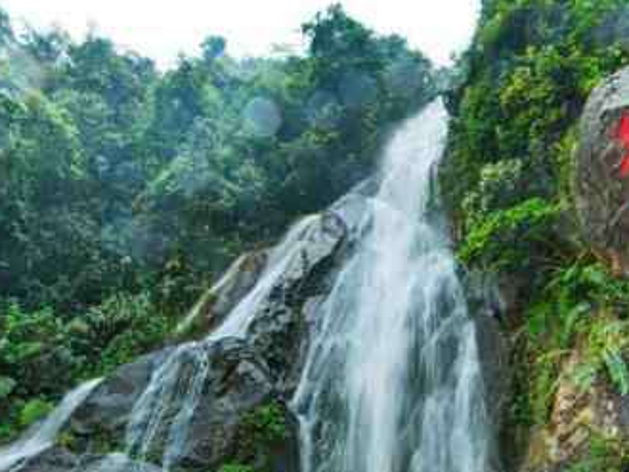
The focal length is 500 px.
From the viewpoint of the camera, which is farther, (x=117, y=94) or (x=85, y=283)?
(x=117, y=94)

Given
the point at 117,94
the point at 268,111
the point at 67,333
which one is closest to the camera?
the point at 67,333

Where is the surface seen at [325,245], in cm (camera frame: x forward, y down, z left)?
(1137, 23, -32)

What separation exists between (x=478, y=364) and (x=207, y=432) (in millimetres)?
3985

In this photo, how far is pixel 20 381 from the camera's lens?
11163mm

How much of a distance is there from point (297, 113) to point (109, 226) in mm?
7204

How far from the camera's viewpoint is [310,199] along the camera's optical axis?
16.2 meters

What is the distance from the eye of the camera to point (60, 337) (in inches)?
482

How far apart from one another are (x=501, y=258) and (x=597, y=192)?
164 centimetres

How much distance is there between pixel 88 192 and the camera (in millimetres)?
17907

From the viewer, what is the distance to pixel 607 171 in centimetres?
541

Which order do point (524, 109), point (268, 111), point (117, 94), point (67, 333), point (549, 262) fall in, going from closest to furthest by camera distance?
1. point (549, 262)
2. point (524, 109)
3. point (67, 333)
4. point (268, 111)
5. point (117, 94)

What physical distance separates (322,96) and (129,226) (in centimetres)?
761

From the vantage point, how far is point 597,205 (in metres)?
5.61

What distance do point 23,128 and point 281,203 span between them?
849 cm

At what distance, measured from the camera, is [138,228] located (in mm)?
16212

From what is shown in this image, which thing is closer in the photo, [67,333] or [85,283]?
[67,333]

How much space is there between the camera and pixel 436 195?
39.0ft

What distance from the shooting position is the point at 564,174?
681 cm

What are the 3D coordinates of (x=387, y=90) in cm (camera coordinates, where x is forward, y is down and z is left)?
(1725, -497, -259)

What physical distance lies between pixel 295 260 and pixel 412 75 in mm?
10109

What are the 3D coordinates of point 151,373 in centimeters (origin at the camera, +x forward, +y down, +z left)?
(878, 236, 270)
